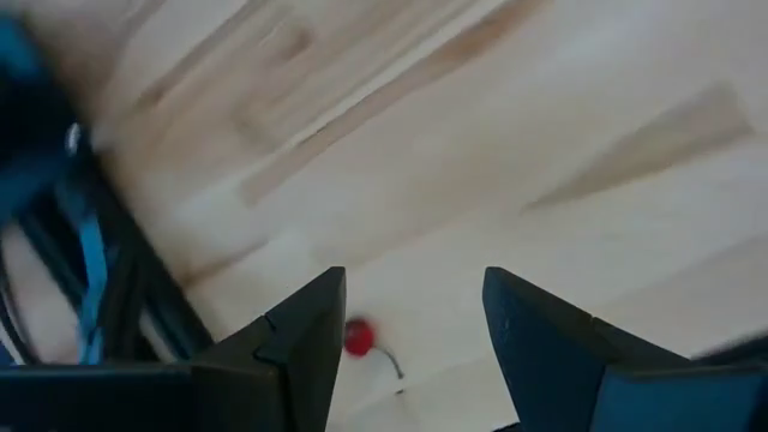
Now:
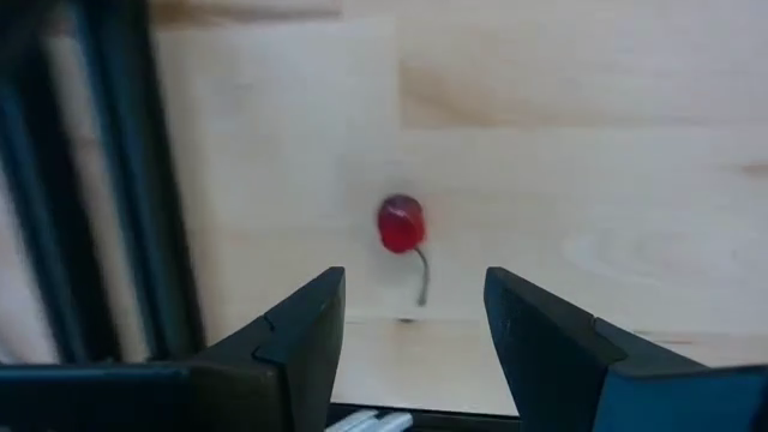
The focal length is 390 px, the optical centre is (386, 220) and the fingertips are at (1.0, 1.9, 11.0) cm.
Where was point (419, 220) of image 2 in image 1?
[365, 333]
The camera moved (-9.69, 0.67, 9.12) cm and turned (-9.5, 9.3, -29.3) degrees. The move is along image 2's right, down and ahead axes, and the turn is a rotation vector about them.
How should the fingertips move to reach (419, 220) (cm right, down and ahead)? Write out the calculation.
Match in image 1: (365, 333)
Lens distortion: small
With the camera's turn undone = (365, 333) rotated by (9.5, -9.3, 29.3) degrees = (267, 230)
Disparity in x = 267 - 419 = -152 px
Pixels from centre = 267 - 386 = -119 px
Depth = (focal length * move right - pixels from centre * move ahead) / disparity = (390 * (-9.69) - (-119) * 9.12) / (-152) = (-3779.1 - (-1085.28)) / (-152) = -2693.82 / (-152) = 17.7 cm
Right of the camera = (x - centre x) * depth / focal length = (419 - 386) * 17.7 / 390 = 1.5 cm
Down from the camera = (y - centre y) * depth / focal length = (220 - 220) * 17.7 / 390 = 0.0 cm
From the fingertips = (right, down, depth) - fingertips = (1.5, 0.0, 17.7) - (1.0, 1.9, 11.0) = (0.5, -1.9, 6.7) cm
Is that point where the fingertips would close? no
